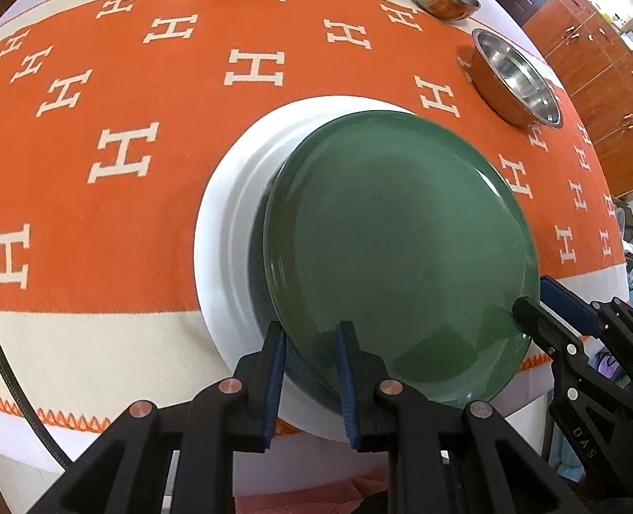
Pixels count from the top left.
### What depth would a depth sensor at the camera report for the spot at column 112, row 268 (centimeters)? No need to be exact.
Its depth is about 14 centimeters.

### Is the spot at column 93, row 276 nearer to the camera than the spot at column 201, row 25, or the other way round?
Should be the spot at column 93, row 276.

### What depth does the camera see the spot at column 411, row 330 at (centimeters)? No need to be exact.
Depth: 14 centimeters.

### Please report the distance between the lens and the spot at column 299, row 140. Measure in centimeters. No need to be exact.
It's 17 centimeters away.

### depth from camera for the spot at column 304, row 96
Measure in centimeters. No need to be exact.
20 centimeters from the camera.

### What's the depth to the spot at column 311, row 346 (centimeters)? No need to be exact.
Its depth is about 12 centimeters.

